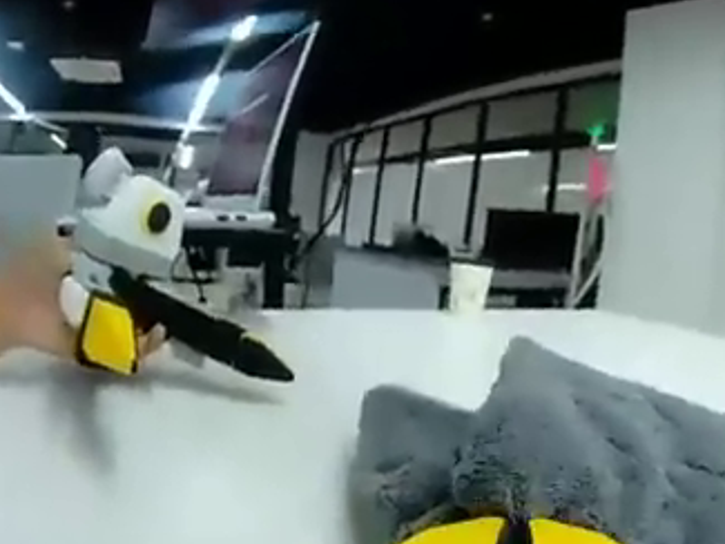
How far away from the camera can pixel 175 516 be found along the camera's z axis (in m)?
0.180

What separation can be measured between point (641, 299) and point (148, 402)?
103.26 inches

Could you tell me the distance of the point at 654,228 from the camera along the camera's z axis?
88.29 inches

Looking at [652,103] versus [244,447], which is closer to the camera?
[244,447]

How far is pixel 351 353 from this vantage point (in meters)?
0.484

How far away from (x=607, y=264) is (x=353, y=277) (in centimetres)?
146.5

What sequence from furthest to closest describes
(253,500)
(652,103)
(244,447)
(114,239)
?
(652,103), (114,239), (244,447), (253,500)

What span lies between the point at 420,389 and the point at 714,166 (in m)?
2.486

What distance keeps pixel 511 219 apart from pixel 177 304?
3.302m

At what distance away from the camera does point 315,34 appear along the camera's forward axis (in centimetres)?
53.7

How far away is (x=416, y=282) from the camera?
2297 mm

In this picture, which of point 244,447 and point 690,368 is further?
point 690,368

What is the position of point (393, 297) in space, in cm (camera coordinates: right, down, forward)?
(15.9, 13.0, 240.2)

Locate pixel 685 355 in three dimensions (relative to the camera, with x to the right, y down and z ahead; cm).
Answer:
(48.0, 12.5, 58.0)

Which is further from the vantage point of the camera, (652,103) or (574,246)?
(574,246)

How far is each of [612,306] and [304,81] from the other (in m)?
2.442

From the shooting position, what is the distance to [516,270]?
2.500m

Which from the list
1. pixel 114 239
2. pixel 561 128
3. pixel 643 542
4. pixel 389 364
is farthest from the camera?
pixel 561 128

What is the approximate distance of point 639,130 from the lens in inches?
90.78

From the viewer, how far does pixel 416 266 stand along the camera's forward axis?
7.558 ft

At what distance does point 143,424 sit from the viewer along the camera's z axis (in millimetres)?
268

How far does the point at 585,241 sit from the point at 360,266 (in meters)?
1.289

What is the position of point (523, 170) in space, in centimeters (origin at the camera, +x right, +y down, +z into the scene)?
(134.1, -88.9, 381.4)
